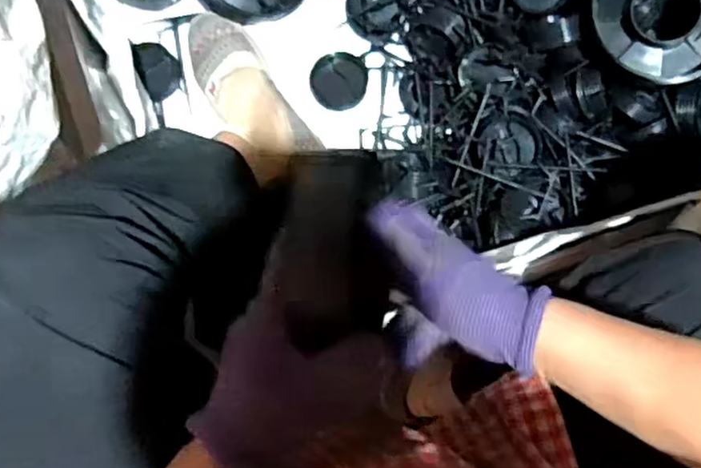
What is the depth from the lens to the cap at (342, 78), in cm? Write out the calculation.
Edges: (309, 81), (368, 81)
Physical size across the view ≈ 7.1 cm
Size in pixels = 368 - 309 = 59 px
Focal length ≈ 640 px
Depth = focal length * physical size / size in pixels = 640 * 7.1 / 59 = 77.0 cm
